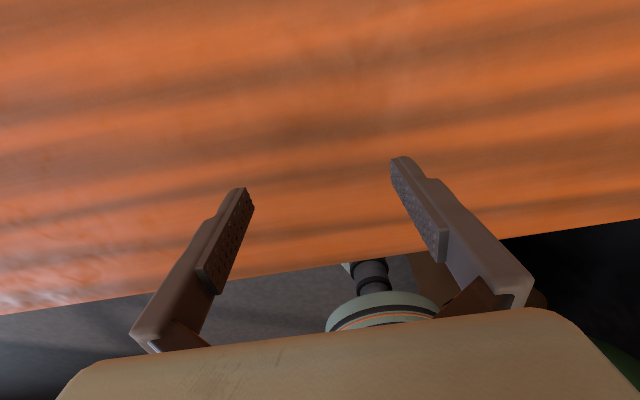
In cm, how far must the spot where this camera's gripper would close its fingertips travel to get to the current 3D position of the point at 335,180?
8.9

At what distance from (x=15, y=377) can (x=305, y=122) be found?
4525 mm

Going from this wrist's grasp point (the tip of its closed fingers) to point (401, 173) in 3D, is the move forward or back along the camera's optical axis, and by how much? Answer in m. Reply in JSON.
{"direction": "back", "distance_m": 0.024}

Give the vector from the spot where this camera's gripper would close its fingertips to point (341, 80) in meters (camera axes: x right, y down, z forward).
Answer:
(0.017, -0.081, 0.043)

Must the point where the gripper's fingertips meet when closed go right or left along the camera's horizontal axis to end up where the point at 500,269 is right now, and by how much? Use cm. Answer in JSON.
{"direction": "right", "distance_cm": 4.6}

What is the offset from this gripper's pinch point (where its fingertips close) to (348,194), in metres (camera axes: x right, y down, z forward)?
(0.029, 0.003, 0.096)

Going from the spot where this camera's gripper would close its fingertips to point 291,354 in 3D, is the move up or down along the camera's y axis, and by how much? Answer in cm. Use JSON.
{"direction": "down", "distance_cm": 3.3}

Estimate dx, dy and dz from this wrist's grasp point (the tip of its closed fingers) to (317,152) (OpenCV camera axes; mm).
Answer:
(-1, -33, 73)

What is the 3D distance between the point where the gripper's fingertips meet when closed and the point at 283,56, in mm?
103

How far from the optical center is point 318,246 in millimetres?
267

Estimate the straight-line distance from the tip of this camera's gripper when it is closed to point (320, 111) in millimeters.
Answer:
83

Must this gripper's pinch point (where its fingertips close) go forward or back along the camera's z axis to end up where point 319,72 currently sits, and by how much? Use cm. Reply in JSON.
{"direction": "forward", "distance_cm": 4.0}

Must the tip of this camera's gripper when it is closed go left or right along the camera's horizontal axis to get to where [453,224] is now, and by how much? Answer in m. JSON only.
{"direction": "right", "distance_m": 0.043}

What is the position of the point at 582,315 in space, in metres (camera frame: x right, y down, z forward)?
(1.226, 0.539, 1.104)

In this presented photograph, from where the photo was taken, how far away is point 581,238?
1.042 m

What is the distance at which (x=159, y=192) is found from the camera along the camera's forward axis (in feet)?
0.745

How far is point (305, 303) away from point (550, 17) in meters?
2.031

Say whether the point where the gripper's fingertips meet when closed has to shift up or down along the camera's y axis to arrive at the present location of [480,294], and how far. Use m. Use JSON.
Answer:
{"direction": "down", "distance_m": 0.032}

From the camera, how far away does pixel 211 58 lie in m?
0.169

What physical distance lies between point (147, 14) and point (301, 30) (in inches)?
3.98
